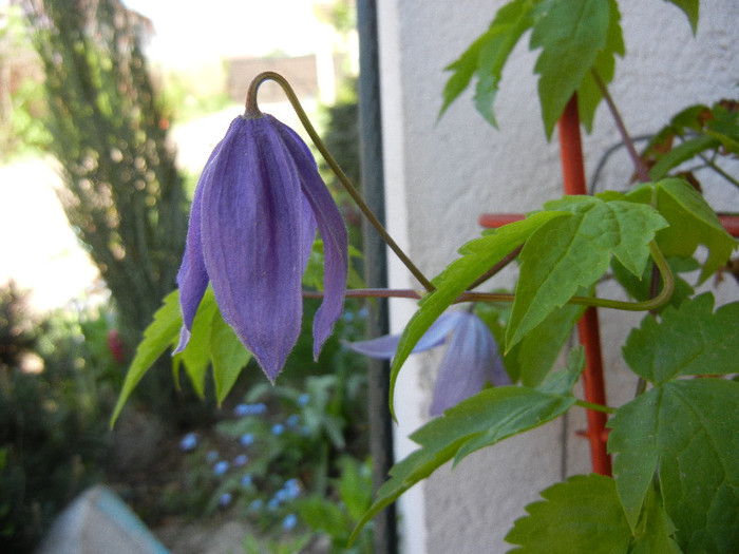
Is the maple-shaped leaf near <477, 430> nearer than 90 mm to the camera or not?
No.

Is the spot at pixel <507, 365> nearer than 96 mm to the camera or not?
No.

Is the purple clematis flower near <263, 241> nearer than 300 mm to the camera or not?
Yes.

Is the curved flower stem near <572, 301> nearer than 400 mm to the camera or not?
Yes.

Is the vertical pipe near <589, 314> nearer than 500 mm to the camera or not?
Yes.

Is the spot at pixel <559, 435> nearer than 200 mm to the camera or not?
No.

